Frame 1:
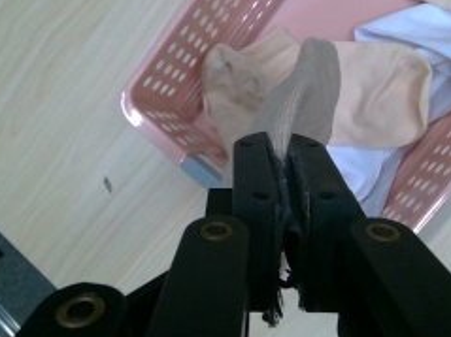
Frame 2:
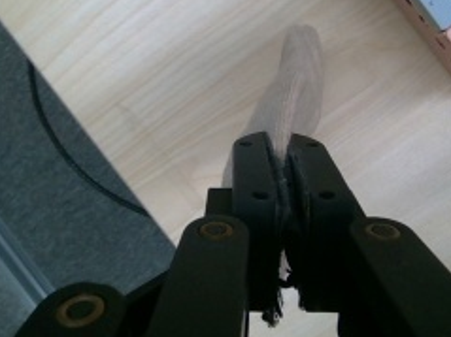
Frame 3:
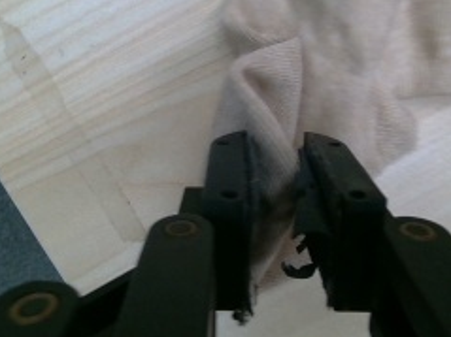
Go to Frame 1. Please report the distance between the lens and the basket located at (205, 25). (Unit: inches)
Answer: 12.0
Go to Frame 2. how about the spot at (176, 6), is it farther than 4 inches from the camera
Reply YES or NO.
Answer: YES.
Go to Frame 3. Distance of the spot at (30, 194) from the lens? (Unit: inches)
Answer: 5.9
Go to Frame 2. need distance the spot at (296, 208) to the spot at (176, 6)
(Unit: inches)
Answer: 8.0
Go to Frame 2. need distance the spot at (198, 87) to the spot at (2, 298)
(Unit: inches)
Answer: 39.8
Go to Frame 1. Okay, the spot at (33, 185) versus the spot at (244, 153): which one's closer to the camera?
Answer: spot at (244, 153)
